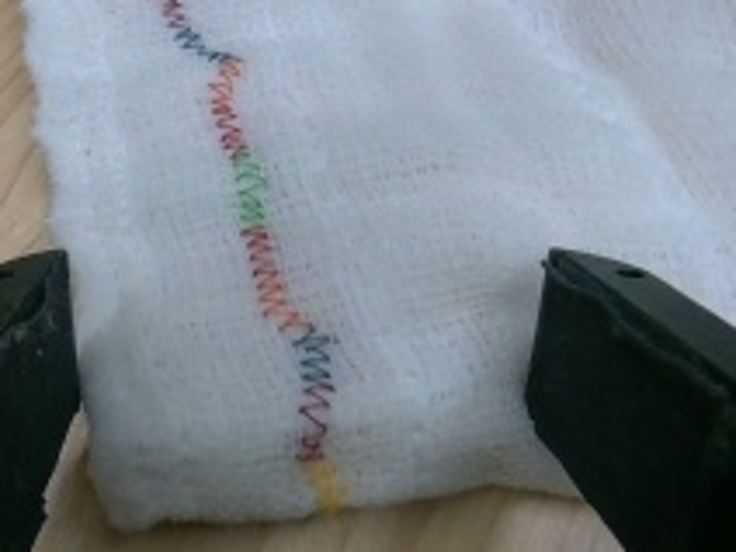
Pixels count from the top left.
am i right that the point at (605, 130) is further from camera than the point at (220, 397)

yes

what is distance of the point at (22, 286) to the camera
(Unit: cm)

8.2 centimeters

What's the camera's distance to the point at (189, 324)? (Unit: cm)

9.9 centimeters

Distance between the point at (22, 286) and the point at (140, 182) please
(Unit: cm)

3.4 centimeters

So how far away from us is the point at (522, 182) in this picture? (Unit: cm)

11.2 centimeters

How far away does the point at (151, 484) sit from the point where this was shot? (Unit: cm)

9.2 centimeters

